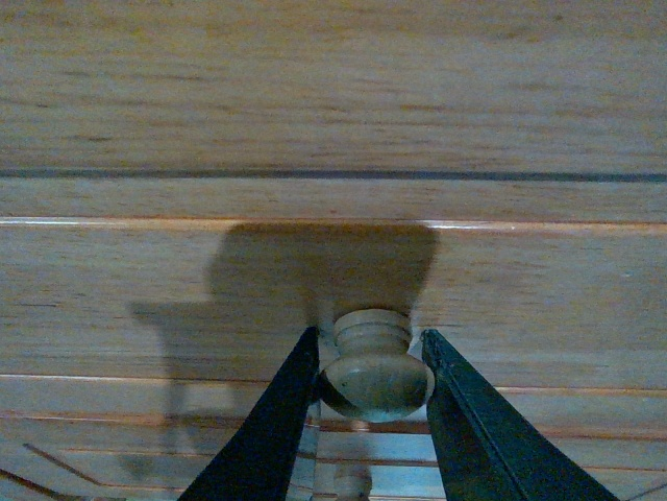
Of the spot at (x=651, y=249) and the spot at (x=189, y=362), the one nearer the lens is the spot at (x=651, y=249).
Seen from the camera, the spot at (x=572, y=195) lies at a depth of 67mm.
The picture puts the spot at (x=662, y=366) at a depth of 111mm.
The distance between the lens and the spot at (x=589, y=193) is 66mm.
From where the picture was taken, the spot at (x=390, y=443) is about 170mm away.
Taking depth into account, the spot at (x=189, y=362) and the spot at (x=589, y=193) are 104mm apart.
